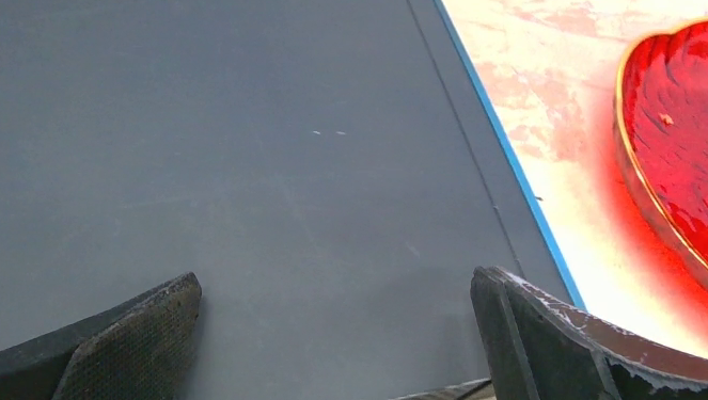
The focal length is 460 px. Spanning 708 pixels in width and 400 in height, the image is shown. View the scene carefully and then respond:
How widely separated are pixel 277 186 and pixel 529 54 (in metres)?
0.22

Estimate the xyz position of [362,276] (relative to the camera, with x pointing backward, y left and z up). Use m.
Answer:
(-0.165, -0.003, -0.028)

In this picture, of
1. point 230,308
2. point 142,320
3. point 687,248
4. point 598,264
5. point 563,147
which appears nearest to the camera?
point 142,320

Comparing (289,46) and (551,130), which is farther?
(551,130)

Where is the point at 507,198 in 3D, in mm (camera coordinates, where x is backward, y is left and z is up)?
(-189, -64, 0)

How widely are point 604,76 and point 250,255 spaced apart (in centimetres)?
27.6

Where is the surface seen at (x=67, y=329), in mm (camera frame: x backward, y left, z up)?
(-98, 61, -27)

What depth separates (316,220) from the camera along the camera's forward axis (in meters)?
0.18

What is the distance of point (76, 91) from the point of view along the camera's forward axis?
198mm

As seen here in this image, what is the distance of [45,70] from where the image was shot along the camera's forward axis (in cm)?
20.2

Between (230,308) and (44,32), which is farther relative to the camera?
(44,32)

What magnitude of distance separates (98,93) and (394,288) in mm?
150

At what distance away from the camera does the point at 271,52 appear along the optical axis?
224 millimetres

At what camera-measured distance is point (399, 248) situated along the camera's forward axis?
0.17 meters

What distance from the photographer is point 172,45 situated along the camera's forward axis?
22.0 centimetres

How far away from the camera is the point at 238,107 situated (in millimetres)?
203

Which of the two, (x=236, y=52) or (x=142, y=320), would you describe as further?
(x=236, y=52)

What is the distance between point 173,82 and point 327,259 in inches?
4.33

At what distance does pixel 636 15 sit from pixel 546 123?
16.7 centimetres

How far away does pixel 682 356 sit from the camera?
0.08m

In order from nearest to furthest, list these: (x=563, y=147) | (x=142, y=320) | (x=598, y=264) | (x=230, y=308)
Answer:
(x=142, y=320), (x=230, y=308), (x=598, y=264), (x=563, y=147)

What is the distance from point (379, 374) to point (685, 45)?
0.29 m

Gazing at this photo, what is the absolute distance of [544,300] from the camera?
0.363ft
